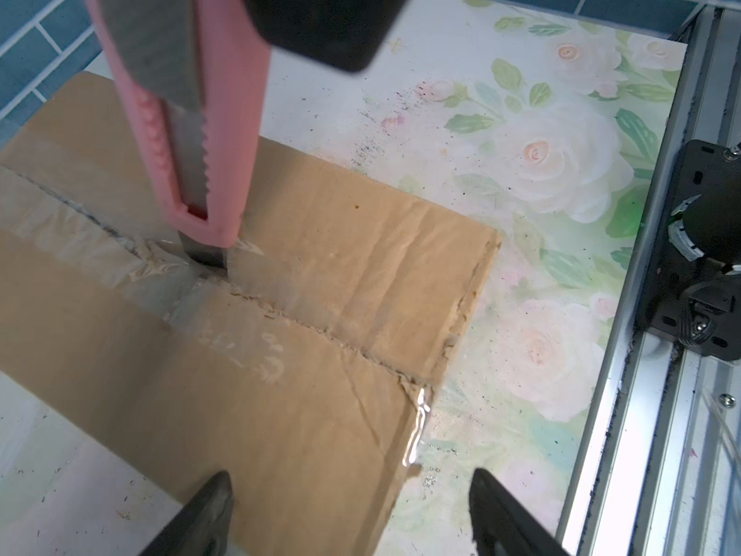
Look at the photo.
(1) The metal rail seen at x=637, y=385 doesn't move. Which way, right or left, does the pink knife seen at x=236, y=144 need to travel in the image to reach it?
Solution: Right.
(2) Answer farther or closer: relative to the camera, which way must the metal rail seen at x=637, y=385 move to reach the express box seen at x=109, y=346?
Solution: Closer.
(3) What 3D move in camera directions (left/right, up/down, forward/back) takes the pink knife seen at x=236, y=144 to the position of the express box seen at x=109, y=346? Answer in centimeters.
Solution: Left by 6.6 centimetres, down by 4.5 centimetres, forward by 5.2 centimetres.
